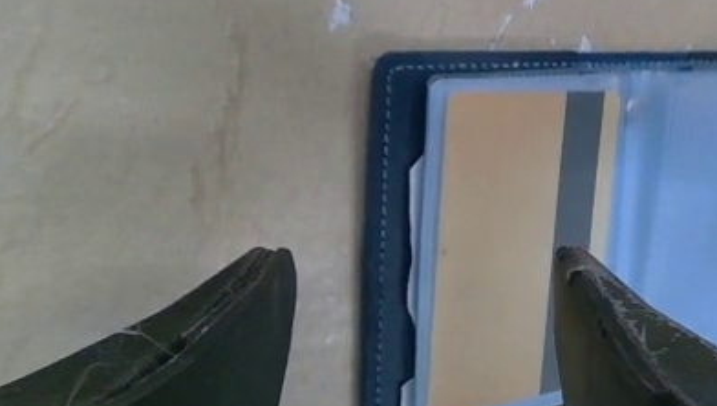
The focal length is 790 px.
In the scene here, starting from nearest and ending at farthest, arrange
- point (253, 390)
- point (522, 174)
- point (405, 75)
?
point (253, 390), point (405, 75), point (522, 174)

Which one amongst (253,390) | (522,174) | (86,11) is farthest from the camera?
(522,174)

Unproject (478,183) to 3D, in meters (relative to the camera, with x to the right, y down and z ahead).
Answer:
(0.031, -0.005, 0.200)

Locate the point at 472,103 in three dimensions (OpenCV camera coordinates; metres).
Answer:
(0.029, -0.025, 0.193)

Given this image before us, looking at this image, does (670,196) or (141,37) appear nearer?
(141,37)

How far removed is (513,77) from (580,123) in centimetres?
2.6

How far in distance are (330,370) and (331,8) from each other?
9.0 cm

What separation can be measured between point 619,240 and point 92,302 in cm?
13.8

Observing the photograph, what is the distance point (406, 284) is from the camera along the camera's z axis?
201 mm

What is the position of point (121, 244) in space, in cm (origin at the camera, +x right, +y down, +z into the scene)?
(-5.0, 0.8, 17.8)

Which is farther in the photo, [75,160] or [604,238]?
[604,238]

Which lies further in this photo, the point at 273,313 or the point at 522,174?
the point at 522,174

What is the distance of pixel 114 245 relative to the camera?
177 millimetres

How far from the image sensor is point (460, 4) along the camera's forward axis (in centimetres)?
19.1

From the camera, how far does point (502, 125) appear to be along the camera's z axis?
198 mm

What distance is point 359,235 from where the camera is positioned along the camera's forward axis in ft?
0.647

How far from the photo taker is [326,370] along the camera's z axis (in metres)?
0.204

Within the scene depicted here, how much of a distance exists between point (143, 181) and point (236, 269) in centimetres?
5.4

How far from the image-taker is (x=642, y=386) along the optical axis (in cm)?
8.1

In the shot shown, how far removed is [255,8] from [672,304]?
152 mm

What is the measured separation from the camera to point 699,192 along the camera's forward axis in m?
0.227

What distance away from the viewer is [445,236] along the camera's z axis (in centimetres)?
19.9

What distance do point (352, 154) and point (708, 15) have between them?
0.389ft
